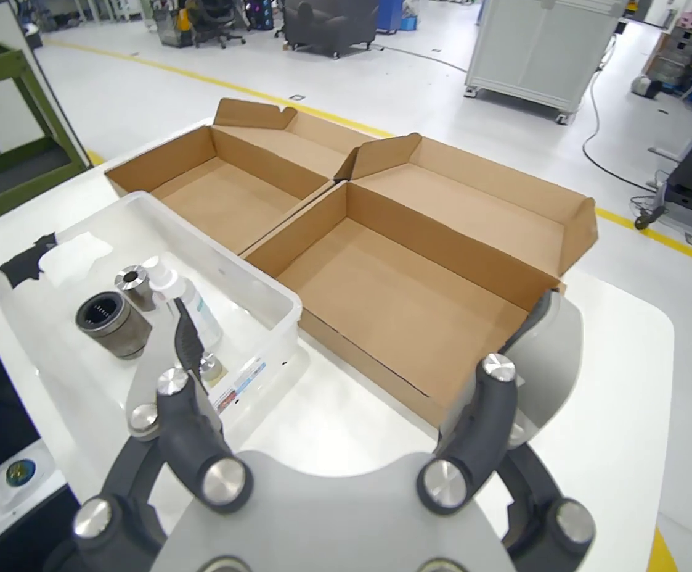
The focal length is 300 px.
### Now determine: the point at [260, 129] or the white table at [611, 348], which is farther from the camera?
the point at [260, 129]

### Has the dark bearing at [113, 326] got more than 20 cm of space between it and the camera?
yes

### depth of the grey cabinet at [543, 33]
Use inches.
72.4 in

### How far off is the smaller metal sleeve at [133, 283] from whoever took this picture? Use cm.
34.8 cm

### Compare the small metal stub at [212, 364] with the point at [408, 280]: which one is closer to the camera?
the small metal stub at [212, 364]

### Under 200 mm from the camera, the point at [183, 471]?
yes

